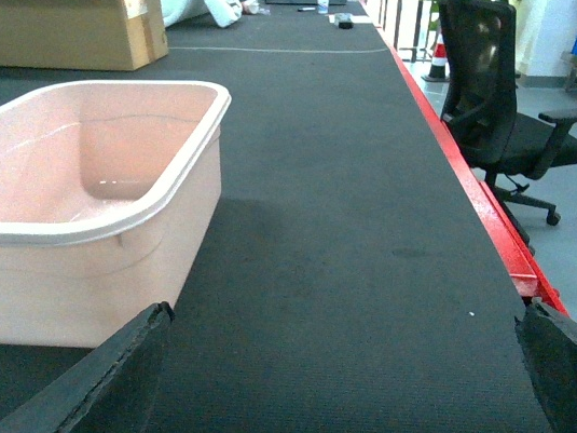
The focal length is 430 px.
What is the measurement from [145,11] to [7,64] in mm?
428

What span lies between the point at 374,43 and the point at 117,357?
1716 mm

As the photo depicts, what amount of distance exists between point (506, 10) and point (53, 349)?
1533 millimetres

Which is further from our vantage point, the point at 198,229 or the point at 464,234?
the point at 464,234

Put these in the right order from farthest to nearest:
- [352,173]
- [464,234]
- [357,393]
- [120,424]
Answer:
[352,173]
[464,234]
[357,393]
[120,424]

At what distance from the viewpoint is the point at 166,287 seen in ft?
1.21

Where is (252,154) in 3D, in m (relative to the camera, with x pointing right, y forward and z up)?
(-0.060, 0.740, 0.105)

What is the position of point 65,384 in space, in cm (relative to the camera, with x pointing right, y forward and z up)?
(-3.9, 7.6, -2.9)

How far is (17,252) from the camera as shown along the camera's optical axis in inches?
11.24

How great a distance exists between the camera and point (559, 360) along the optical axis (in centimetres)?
8.2

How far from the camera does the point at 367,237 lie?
1.700 ft

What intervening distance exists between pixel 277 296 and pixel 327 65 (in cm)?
104.1

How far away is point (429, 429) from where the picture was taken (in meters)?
0.32

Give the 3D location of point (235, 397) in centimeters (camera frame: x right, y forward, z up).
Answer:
(-4.2, 34.2, -14.3)

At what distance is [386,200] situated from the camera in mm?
599

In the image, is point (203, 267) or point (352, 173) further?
point (352, 173)

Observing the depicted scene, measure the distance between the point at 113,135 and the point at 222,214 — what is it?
0.557 feet

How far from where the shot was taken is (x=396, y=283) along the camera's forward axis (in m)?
0.45

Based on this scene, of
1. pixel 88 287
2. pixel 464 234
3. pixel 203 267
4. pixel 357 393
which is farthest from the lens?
pixel 464 234

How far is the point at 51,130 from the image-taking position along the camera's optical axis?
1.704 ft

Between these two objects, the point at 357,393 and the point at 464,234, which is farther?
the point at 464,234

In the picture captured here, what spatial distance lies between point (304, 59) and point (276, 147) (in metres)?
0.71

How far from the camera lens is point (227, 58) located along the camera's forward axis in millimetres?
1386
